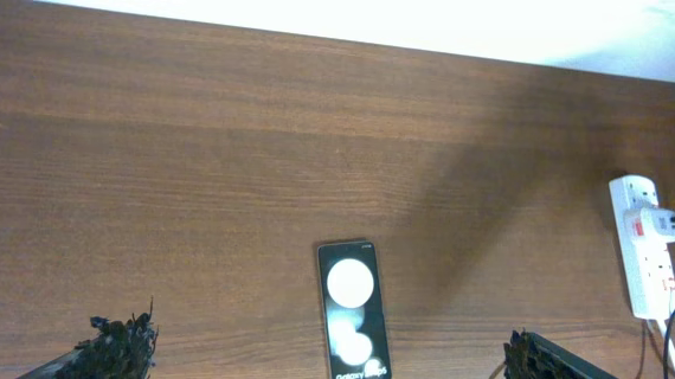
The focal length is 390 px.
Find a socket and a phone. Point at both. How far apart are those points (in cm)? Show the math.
Socket: pixel (653, 290), depth ≈ 53.3 cm
Phone: pixel (348, 265), depth ≈ 46.2 cm
Offset in the image plane ≈ 43.2 cm
Depth offset = 53.3 − 46.2 = 7.1 cm
Straight-line distance = √(offset in the image plane² + depth offset²) = √(43.2² + 7.1²) = 43.8 cm
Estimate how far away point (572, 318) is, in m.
0.522
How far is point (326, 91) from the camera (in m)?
0.518
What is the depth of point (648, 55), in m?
0.603
